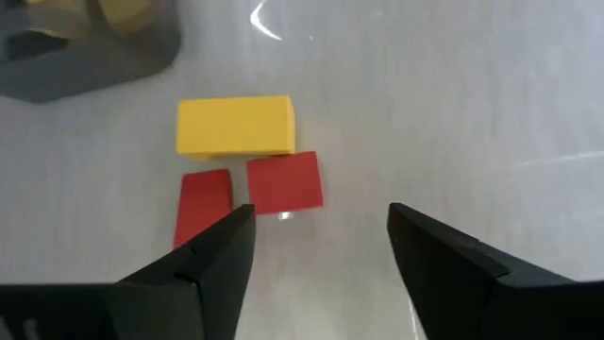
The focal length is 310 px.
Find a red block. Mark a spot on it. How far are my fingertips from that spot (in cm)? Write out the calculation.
Where the fingertips would meet: at (330, 218), depth ~ 10.9 cm
Red block: at (284, 178), depth ~ 17.1 cm
Forward = object depth - fingertip depth = 17.1 - 10.9 = 6.2 cm
Right of the fingertips ~ -1.9 cm
Down from the fingertips ~ -1.2 cm
Straight-line distance = sqrt(forward**2 + right**2 + down**2) = sqrt(6.2**2 + (-1.9)**2 + (-1.2)**2) = 6.6 cm
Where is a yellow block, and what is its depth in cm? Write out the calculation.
Location: (227, 126)
Edges: (233, 98), (236, 153)
Span in pixels = sqrt((236 - 233)**2 + (153 - 98)**2) = 55 px
Real span ~ 3.0 cm
Distance from the camera = focal length * real span / span in pixels = 310 * 3.0 / 55 = 16.9 cm
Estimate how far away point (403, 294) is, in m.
0.179
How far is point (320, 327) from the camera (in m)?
0.181
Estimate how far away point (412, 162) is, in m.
0.190
